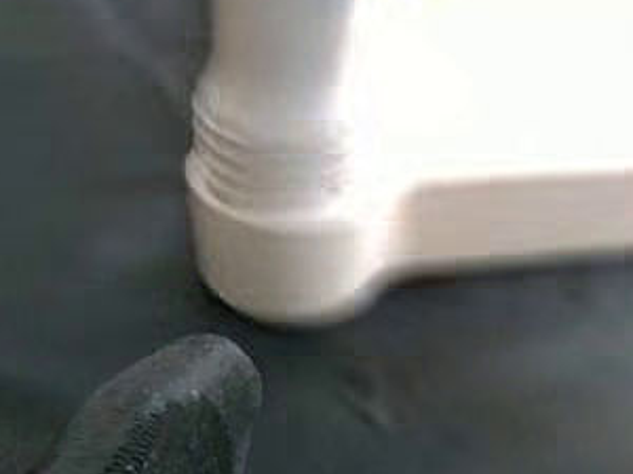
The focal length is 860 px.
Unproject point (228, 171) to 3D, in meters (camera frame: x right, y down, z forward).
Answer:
(-0.024, -0.018, 0.246)

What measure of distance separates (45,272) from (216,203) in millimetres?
64

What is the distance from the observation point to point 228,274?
0.264m

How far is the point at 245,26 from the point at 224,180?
1.79 inches

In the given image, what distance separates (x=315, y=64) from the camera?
0.746ft

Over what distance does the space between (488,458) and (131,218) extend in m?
0.145

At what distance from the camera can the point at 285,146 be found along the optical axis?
238 mm

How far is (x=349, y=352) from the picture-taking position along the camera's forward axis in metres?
0.262

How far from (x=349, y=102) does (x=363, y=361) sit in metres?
0.078

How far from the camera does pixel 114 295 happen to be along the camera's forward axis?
0.893 feet

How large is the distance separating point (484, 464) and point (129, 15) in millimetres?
288

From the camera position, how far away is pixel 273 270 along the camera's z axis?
0.257 metres

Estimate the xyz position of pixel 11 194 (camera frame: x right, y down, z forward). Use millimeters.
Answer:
(-103, -14, 309)

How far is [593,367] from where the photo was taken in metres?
0.261

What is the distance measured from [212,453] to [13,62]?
13.11 inches

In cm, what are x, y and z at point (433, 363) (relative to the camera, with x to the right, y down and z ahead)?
(3.5, 3.8, 25.8)

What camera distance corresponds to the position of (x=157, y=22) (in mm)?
422

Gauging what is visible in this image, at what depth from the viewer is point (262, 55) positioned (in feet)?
0.744
